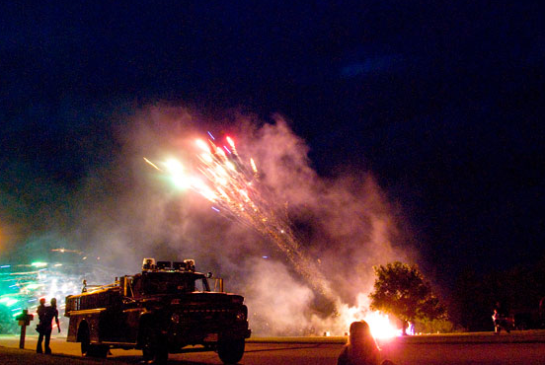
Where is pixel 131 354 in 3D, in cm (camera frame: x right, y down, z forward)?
(-541, 665, 2079)

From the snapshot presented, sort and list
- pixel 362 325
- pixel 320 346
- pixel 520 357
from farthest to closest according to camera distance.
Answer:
pixel 320 346, pixel 520 357, pixel 362 325

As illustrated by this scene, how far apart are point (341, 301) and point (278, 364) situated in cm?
6653

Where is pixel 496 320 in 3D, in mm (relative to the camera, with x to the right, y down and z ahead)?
(11813, 7279, 27725)

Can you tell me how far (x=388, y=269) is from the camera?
206 feet

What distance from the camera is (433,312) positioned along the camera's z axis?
63067mm

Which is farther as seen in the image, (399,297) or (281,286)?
(281,286)

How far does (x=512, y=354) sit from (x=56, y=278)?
5743 cm

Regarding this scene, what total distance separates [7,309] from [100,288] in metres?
54.1

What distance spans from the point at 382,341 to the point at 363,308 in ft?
179

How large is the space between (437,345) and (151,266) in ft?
34.1

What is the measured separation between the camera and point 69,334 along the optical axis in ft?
66.4

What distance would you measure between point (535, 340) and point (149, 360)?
13.1 metres

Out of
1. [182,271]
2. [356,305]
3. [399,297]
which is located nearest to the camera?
[182,271]

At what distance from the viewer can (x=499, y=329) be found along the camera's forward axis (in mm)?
27544

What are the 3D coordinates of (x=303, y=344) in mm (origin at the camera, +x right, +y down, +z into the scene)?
(1418, 7342, 24064)

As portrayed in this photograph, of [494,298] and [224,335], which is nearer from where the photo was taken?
[224,335]

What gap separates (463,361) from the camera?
42.9 ft

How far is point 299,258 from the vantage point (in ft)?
228

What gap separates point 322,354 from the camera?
1702 cm

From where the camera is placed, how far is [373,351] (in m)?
6.25

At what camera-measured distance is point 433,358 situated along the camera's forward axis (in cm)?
1410

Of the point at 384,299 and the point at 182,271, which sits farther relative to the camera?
the point at 384,299
